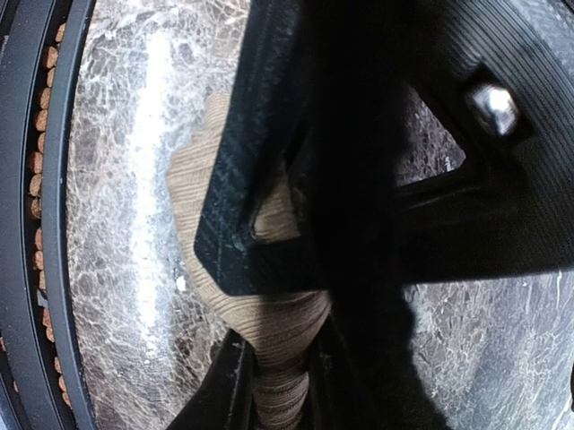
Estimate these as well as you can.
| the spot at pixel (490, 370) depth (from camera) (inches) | 4.7 |
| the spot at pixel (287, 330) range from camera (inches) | 2.6 |
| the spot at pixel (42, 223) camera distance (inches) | 3.4 |
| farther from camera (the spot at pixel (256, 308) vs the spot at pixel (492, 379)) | spot at pixel (492, 379) |
